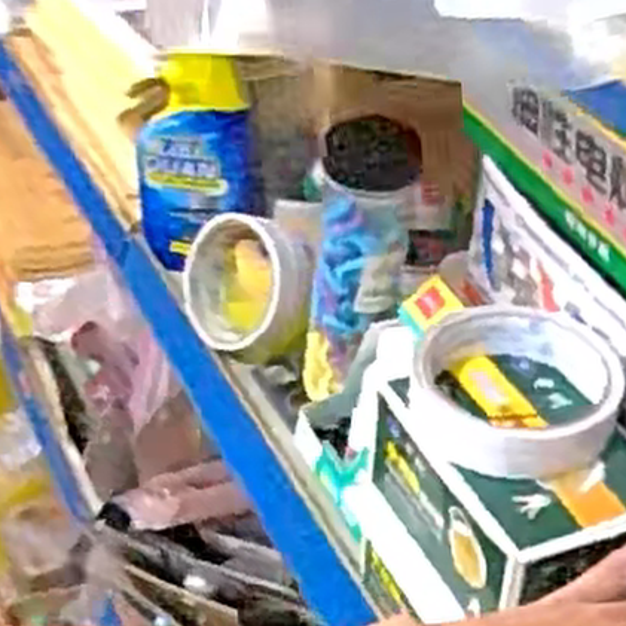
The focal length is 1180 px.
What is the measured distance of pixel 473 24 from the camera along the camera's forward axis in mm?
267

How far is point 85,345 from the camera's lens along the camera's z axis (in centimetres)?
108.3

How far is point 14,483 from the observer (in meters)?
1.540

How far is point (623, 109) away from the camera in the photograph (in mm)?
294

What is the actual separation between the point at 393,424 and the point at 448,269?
13.6 centimetres

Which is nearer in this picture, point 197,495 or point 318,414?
point 318,414

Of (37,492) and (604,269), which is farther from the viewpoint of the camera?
(37,492)

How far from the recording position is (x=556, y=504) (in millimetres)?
483

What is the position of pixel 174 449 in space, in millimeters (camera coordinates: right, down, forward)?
(-106, 105, 899)

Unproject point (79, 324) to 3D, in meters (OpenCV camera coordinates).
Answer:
(-0.215, 0.011, 1.080)

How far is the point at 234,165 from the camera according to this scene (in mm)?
784

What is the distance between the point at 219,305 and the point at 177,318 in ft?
0.229

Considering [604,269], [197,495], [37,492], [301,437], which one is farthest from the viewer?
[37,492]

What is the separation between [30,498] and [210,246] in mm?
831

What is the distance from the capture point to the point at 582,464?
0.498 m

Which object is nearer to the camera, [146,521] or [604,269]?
[604,269]

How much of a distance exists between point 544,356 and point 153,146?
0.346 metres

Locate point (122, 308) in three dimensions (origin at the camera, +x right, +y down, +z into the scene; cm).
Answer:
(-18.6, -0.4, 115.0)

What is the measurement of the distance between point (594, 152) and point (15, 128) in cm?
112.5

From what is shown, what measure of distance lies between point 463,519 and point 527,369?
0.302 ft

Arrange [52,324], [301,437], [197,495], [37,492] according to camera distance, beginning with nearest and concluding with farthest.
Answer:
[301,437]
[197,495]
[52,324]
[37,492]

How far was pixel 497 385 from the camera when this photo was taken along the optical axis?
526 mm

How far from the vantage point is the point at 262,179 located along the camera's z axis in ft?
2.593
